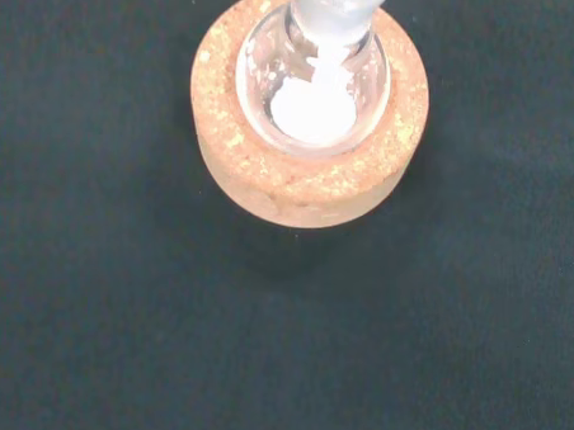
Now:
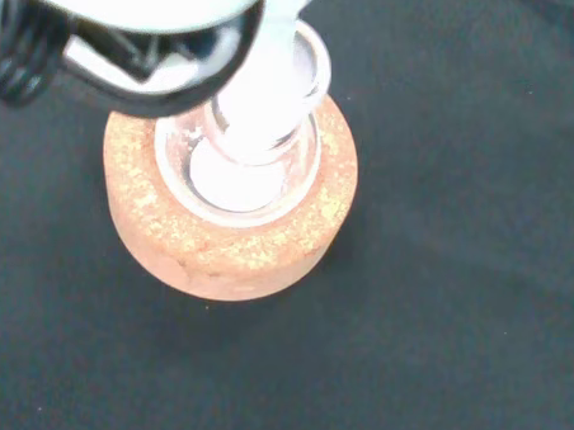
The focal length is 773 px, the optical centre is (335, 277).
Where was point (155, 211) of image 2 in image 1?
[243, 150]
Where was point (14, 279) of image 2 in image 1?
[124, 223]
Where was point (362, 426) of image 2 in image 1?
[450, 335]
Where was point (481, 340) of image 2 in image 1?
[561, 246]
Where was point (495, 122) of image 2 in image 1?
[565, 27]
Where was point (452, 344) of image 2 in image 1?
[532, 252]
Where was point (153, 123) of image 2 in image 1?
[233, 66]
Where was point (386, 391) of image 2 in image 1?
[470, 301]
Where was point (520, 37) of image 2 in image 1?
out of view
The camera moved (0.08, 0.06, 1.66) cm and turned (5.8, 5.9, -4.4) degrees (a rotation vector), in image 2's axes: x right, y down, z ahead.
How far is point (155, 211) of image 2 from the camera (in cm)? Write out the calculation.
Match in image 1: (243, 150)
Lens distortion: small
With the camera's turn undone = (243, 150) rotated by (-5.8, -5.9, 4.4) degrees = (170, 218)
Disparity in x = 170 - 155 = 15 px
Pixels from centre = 170 - 335 = -165 px
Depth = (focal length × move right - pixels from centre × move ahead) / disparity = (773 × 0.08 - (-165) × 1.66) / 15 = (61.84 - (-273.9)) / 15 = 335.74 / 15 = 22.4 cm
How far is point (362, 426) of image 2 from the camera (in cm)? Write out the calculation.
Match in image 1: (450, 335)
Lens distortion: small
With the camera's turn undone = (450, 335) rotated by (-5.8, -5.9, 4.4) degrees = (363, 419)
Disparity in y = 419 - 426 = -7 px, too small to triangulate
Depth by eye ≈ 25.3 cm
